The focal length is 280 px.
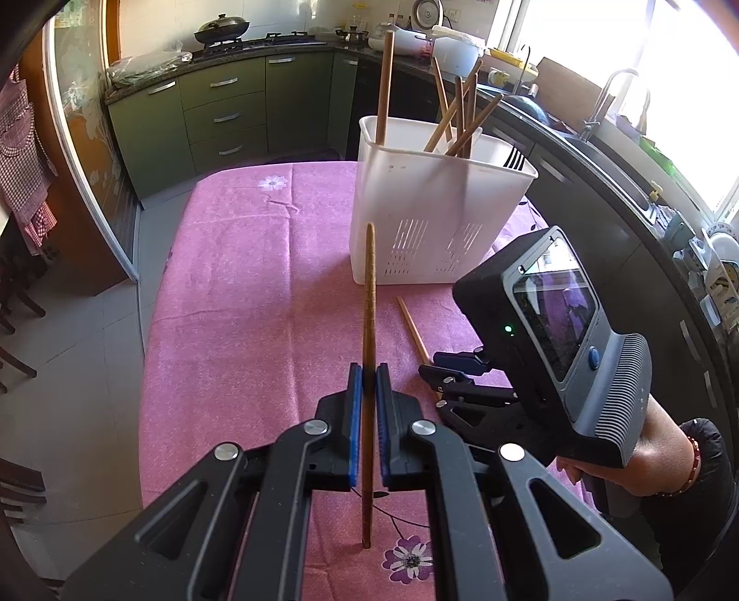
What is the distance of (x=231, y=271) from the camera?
0.282m

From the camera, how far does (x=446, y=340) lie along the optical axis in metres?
0.272

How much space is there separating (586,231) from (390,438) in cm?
80.6

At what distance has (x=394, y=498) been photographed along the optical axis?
7.35 inches

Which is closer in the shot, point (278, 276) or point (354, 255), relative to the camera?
point (354, 255)

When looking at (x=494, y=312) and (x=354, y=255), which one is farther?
(x=354, y=255)

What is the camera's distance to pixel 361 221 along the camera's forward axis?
0.221 meters

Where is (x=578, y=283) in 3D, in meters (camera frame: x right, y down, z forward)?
(0.113, -0.010, 0.120)

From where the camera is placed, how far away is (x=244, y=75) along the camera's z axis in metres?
1.018

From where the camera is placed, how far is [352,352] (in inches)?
9.91

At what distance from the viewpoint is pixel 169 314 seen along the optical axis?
0.794 feet

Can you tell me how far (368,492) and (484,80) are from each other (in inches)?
58.90

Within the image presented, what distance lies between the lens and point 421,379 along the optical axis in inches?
9.68

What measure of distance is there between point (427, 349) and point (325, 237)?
0.172m

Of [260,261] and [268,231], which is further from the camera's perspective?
[268,231]

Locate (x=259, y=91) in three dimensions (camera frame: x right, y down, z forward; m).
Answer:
(-0.583, -1.148, 1.151)

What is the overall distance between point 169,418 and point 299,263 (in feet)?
0.677

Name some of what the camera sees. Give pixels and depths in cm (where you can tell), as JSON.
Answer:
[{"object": "dark chopstick", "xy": [368, 324]}, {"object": "white holder", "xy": [439, 217], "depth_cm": 21.9}]
